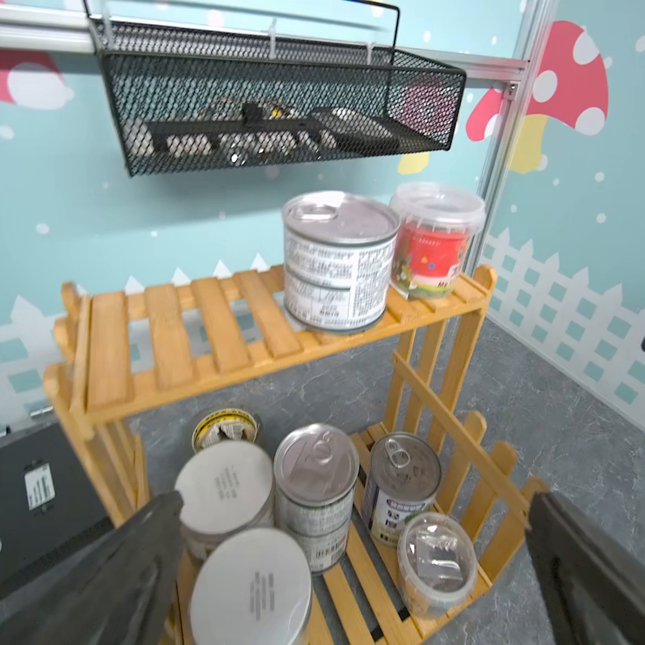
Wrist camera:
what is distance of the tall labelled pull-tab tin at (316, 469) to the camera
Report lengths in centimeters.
31.6 cm.
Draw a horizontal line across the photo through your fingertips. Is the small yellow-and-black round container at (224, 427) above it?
Yes.
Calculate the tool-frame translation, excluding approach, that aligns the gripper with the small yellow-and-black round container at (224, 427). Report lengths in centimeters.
Left by 17.2 cm / down by 26.3 cm.
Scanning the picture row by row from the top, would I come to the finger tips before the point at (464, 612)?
Yes.
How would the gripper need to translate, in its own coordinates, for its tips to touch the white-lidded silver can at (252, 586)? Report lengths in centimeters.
Left by 7.0 cm / down by 19.1 cm / forward by 8.4 cm.
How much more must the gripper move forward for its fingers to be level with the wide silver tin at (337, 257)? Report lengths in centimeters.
13.3 cm.
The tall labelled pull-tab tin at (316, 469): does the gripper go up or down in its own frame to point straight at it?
Down.
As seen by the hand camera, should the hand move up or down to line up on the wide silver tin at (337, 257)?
Up.
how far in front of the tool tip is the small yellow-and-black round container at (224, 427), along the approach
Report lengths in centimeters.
31.0 cm.
